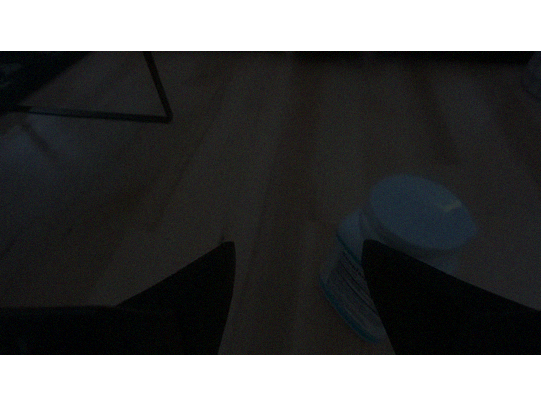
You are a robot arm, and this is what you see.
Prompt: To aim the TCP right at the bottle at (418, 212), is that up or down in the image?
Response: up

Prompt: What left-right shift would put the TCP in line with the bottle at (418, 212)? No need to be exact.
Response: right by 2 in

